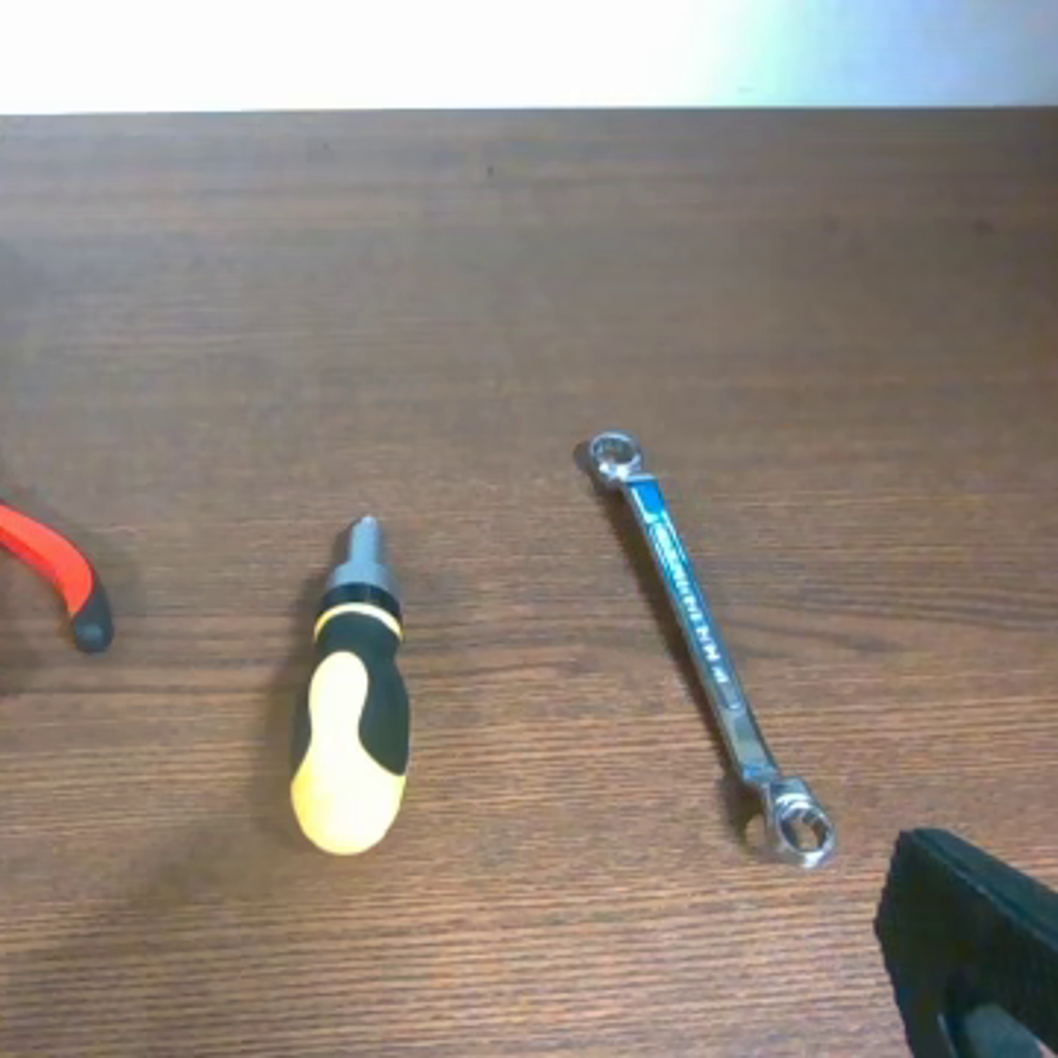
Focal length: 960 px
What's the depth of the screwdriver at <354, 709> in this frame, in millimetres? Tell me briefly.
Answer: The screwdriver at <354, 709> appears at a camera distance of 235 mm.
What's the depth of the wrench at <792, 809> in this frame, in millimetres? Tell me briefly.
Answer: The wrench at <792, 809> appears at a camera distance of 245 mm.
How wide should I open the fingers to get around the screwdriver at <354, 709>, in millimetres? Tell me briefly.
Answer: Edge to edge, the screwdriver at <354, 709> spans 24 mm.
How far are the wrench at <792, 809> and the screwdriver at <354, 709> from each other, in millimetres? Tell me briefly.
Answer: The screwdriver at <354, 709> lies at a distance from the wrench at <792, 809> of about 116 mm.
